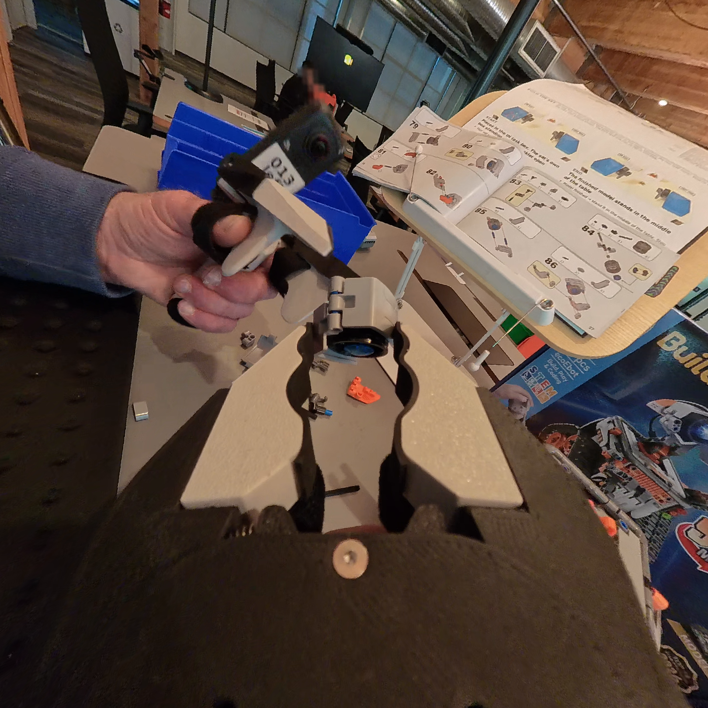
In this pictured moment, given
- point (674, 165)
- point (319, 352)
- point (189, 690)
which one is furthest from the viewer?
point (674, 165)

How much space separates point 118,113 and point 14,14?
3.852m

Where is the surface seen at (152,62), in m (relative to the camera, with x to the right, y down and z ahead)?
(-1.602, -2.316, 2.357)

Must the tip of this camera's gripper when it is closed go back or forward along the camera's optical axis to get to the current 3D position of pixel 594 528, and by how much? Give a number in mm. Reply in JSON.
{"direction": "back", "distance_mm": 95}

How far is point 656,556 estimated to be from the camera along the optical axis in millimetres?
274

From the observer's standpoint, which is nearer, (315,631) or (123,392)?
(315,631)

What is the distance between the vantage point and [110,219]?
0.685 ft

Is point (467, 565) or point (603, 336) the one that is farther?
point (603, 336)

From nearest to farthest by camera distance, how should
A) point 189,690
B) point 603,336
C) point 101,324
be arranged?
point 189,690 → point 101,324 → point 603,336

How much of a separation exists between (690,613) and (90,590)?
428 millimetres

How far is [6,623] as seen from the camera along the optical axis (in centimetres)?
12.8

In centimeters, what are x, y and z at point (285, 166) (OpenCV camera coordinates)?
(-5.6, -15.5, 24.6)

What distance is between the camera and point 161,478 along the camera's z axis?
0.066 metres

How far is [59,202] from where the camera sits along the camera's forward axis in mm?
203

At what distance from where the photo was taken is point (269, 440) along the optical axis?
0.245 ft

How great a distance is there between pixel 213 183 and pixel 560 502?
0.443 m

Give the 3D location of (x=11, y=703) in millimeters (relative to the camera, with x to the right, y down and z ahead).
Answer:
(-135, 137, 117)

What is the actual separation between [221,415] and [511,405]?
42.2 cm

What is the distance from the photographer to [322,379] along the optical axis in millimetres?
337

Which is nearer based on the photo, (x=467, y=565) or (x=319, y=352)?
(x=467, y=565)

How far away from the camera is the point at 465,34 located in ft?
15.135

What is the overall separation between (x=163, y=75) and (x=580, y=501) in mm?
2898

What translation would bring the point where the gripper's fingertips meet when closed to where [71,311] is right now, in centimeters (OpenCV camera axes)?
(-22.6, -1.9, 8.5)

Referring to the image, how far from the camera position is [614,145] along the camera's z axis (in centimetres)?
34.4

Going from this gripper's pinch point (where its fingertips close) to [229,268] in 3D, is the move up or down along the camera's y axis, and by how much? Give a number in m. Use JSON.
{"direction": "up", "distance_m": 0.034}

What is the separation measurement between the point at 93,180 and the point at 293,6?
7.311m

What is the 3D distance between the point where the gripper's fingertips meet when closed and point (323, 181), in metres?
0.541
